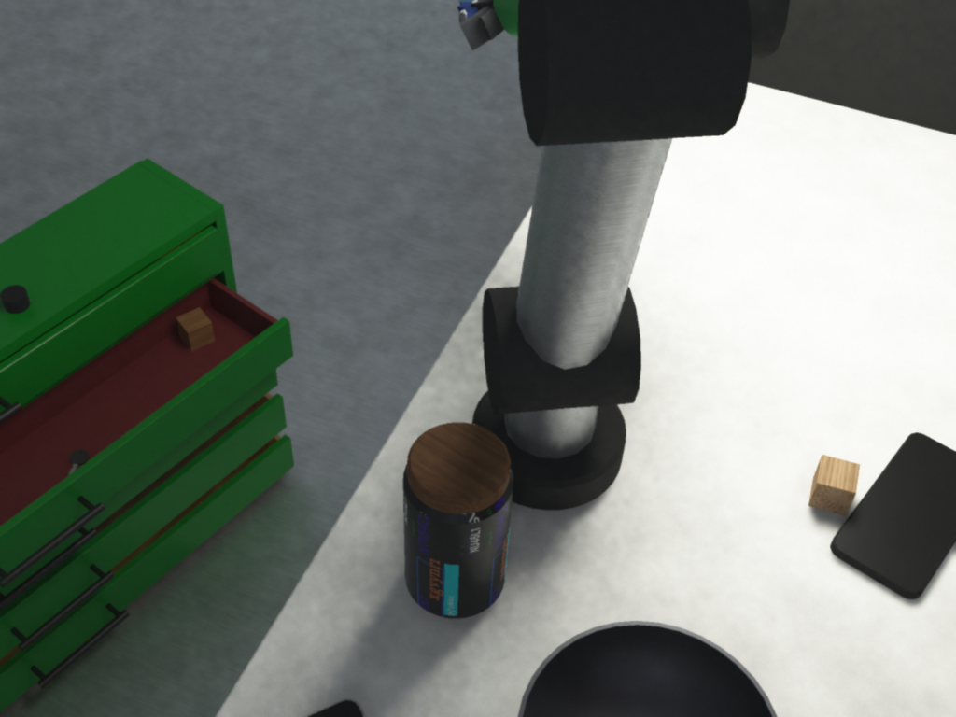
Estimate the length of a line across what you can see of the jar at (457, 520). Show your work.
Actual size ≈ 6.9 cm
Opposite edges: (403, 520), (510, 520)
Size in pixels = 510 − 403 = 107 px
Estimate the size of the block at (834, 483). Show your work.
Actual size ≈ 4.0 cm
Opposite edges: (827, 511), (841, 459)
Size in pixels = √((841 − 827)² + (511 − 459)²) = 54 px
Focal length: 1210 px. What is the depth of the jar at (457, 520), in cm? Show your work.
Depth = focal length × actual size / size in pixels = 1210 × 6.9 / 107 = 78.0 cm
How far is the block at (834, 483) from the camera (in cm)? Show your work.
Depth = focal length × actual size / size in pixels = 1210 × 4.0 / 54 = 89.6 cm
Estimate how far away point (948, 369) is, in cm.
103.0
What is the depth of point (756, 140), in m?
1.243
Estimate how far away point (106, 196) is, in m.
1.682
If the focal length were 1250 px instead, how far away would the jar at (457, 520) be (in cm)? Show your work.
Depth = focal length × actual size / size in pixels = 1250 × 6.9 / 107 = 80.6 cm
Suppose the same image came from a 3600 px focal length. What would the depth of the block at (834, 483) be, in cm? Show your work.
Depth = focal length × actual size / size in pixels = 3600 × 4.0 / 54 = 266.7 cm
